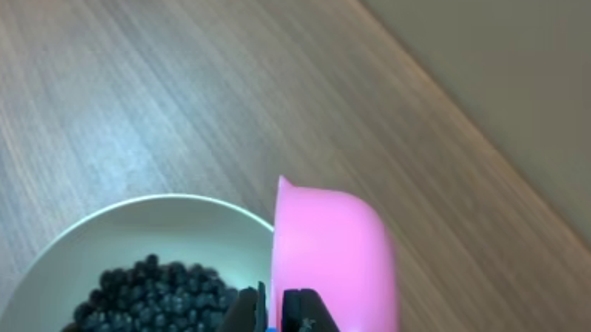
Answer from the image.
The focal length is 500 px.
1. Tell me how much farther the gripper must advance to line up with the bowl @ (190,229). Roughly is fine.
177 mm ahead.
2. How far across, left or right, is the bowl @ (190,229) from the jaws? Roughly is fine.
55 mm to the left or so.
